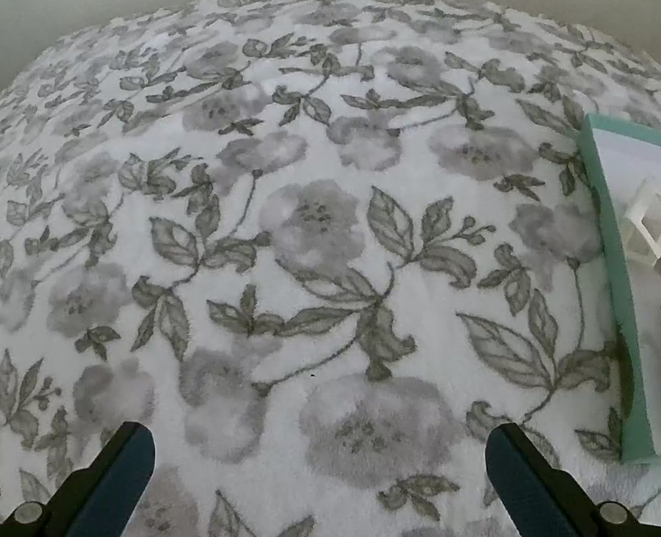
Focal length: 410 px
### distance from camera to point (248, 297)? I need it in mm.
234 millimetres.

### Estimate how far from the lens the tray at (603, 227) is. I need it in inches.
I'd say 8.6 inches.

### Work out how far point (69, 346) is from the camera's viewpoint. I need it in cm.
I'd say 23.2 centimetres.

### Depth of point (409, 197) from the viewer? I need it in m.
It's about 0.257 metres away.

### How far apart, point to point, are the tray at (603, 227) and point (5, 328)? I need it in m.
Straight line: 0.437 metres.

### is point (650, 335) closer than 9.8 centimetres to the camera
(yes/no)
No

